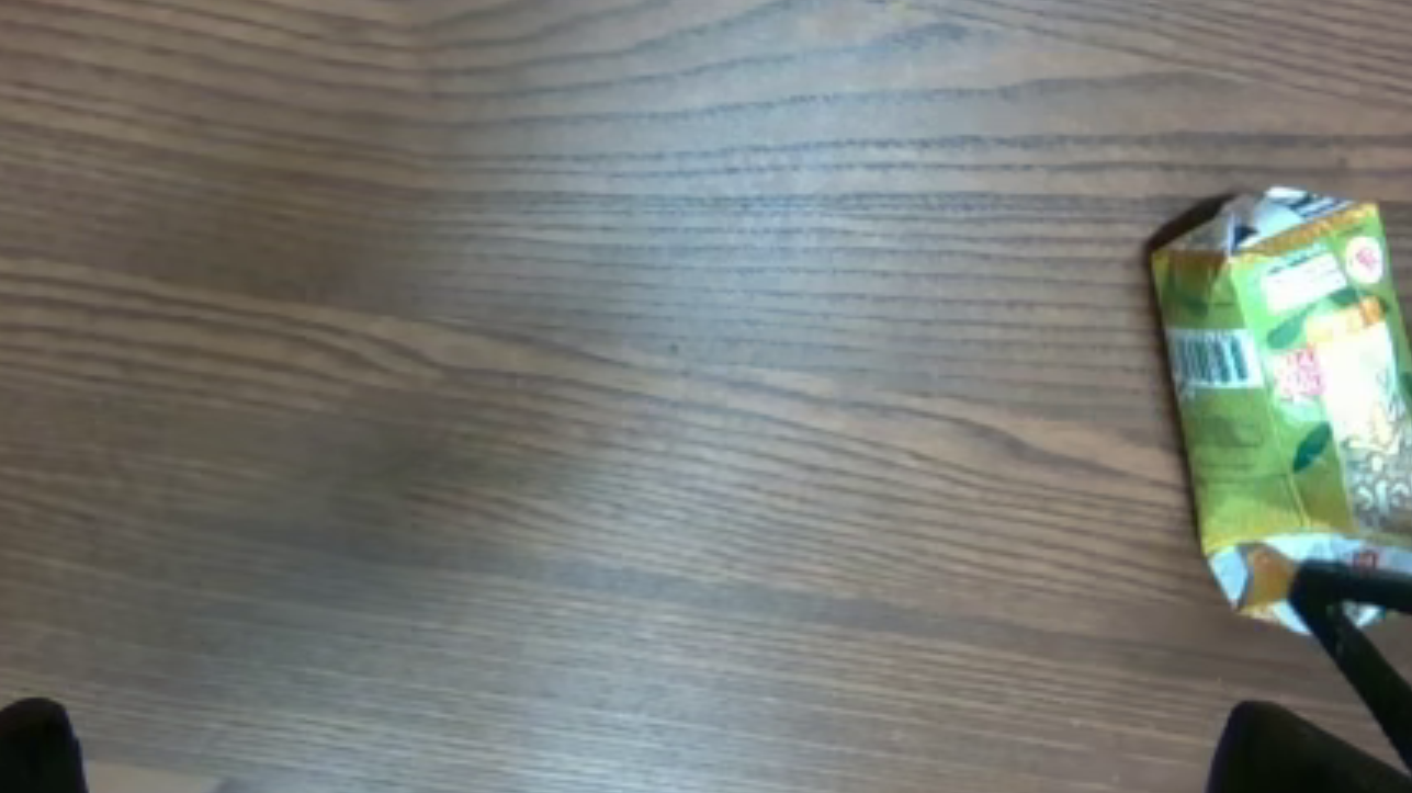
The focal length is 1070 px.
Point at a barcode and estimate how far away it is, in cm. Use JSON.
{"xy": [1209, 353], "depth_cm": 33.3}
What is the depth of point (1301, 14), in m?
0.347
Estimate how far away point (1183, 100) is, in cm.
34.8
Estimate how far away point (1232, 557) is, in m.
0.352
